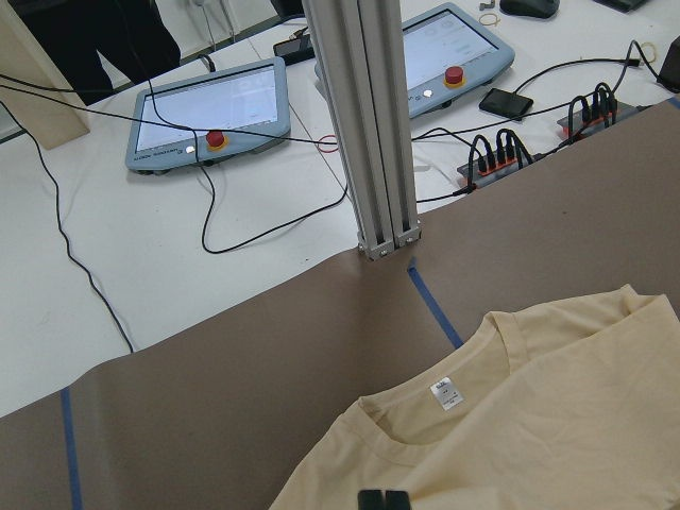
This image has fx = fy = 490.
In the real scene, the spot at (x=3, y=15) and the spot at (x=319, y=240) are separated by 624 millimetres, point to point.
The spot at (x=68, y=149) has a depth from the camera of 945 millimetres.
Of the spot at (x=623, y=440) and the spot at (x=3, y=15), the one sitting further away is the spot at (x=3, y=15).
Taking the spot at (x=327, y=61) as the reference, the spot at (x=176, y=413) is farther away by 142 millimetres.
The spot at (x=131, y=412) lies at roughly 509 millimetres from the camera.
